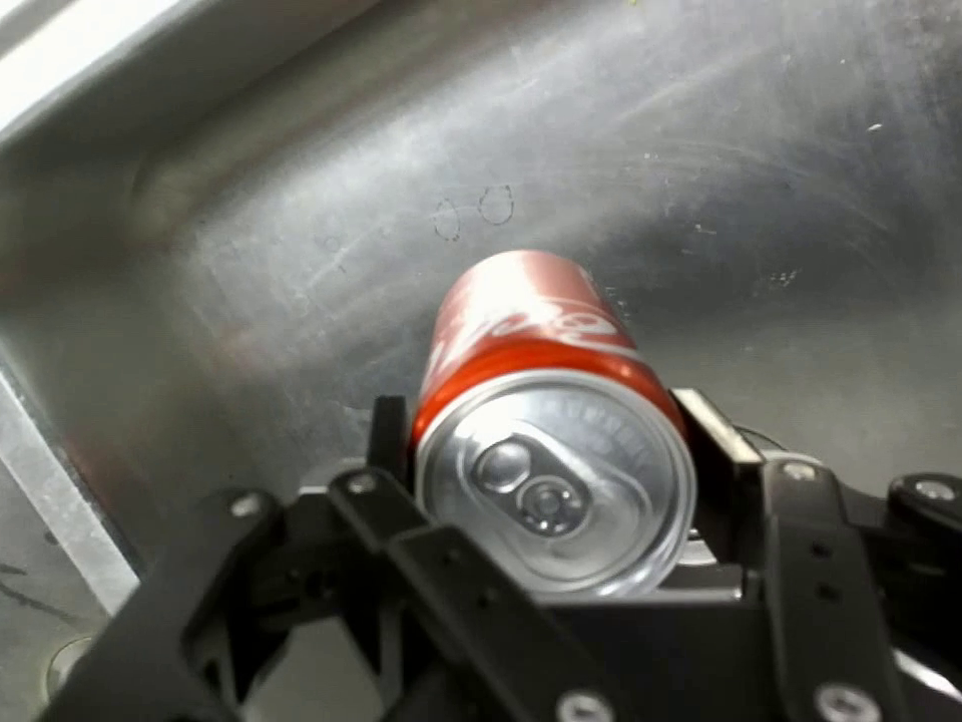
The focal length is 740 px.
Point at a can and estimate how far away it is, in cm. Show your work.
Position in the image: (553, 467)
Edge pixels: (413, 433), (679, 415)
Apparent size = √((679 - 413)² + (433 - 415)²) = 267 px
True size ≈ 5.1 cm
Distance from the camera = focal length · true size / apparent size = 740 · 5.1 / 267 = 14.1 cm
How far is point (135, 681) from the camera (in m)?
0.083
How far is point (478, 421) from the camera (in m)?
0.142
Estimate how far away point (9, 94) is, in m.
0.214
